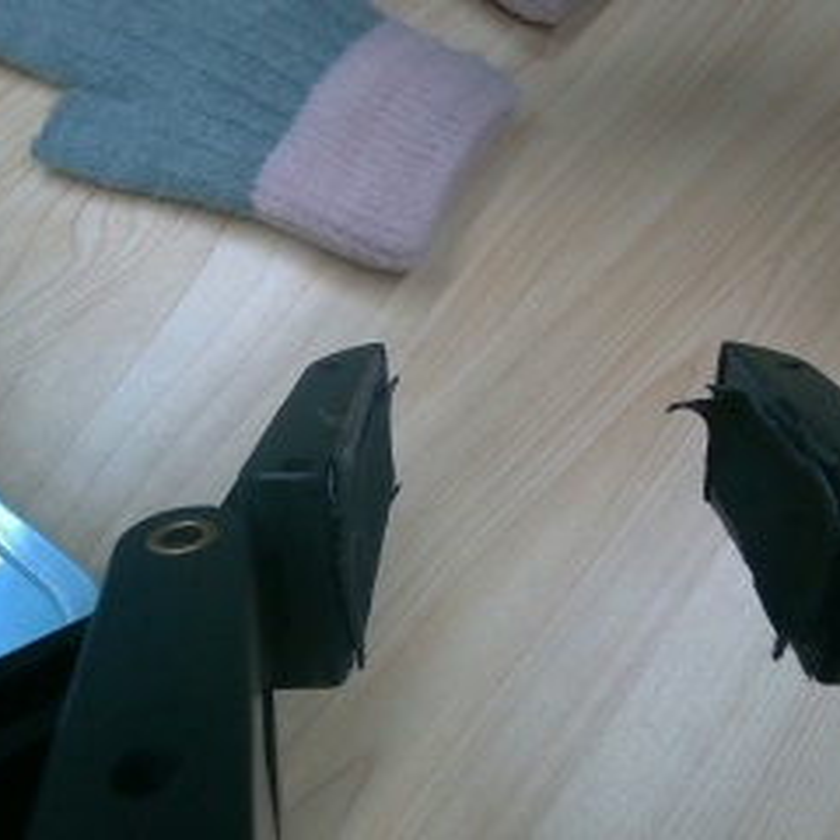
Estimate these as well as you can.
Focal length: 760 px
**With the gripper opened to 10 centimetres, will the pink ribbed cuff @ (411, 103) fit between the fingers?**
Yes.

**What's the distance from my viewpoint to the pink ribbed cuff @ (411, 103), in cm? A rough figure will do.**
23 centimetres.

